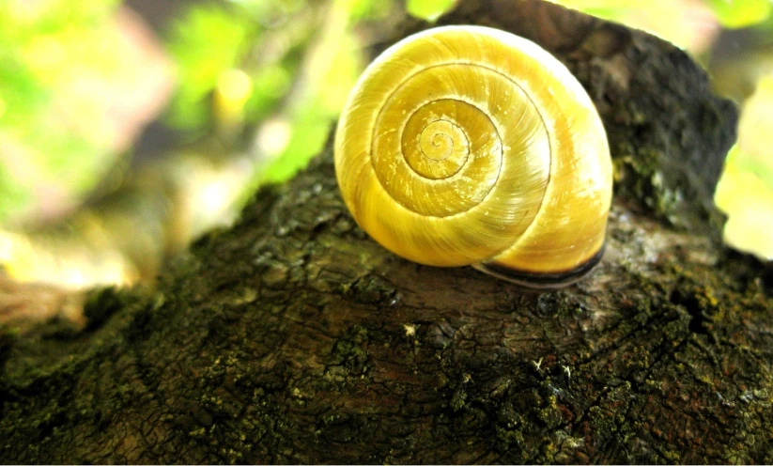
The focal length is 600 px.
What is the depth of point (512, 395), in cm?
4.0
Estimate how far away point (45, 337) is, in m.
0.05
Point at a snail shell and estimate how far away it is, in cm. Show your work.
Location: (477, 156)
Edge pixels: (355, 86), (603, 231)
Size in pixels = sqrt((603 - 355)^2 + (231 - 86)^2) = 287 px
Real size: about 2.1 cm
Depth = focal length * real size / size in pixels = 600 * 2.1 / 287 = 4.4 cm
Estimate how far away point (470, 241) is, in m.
0.04
